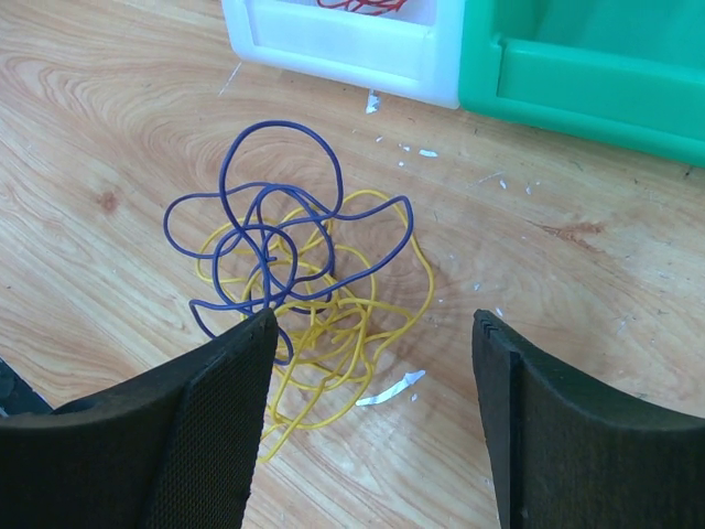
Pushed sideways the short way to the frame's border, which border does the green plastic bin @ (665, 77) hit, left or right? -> right
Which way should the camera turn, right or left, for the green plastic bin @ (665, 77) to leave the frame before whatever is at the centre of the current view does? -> left
